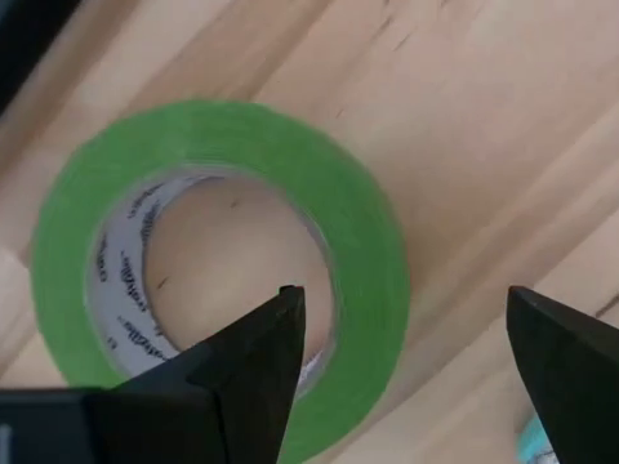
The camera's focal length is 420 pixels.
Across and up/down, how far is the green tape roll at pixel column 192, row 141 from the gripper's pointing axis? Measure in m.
You'd move 0.063 meters left and 0.040 meters up.
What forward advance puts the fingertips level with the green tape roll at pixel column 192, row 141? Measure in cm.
I'd say 2.8 centimeters.
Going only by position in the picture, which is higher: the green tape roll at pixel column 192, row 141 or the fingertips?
The green tape roll at pixel column 192, row 141 is higher in the picture.
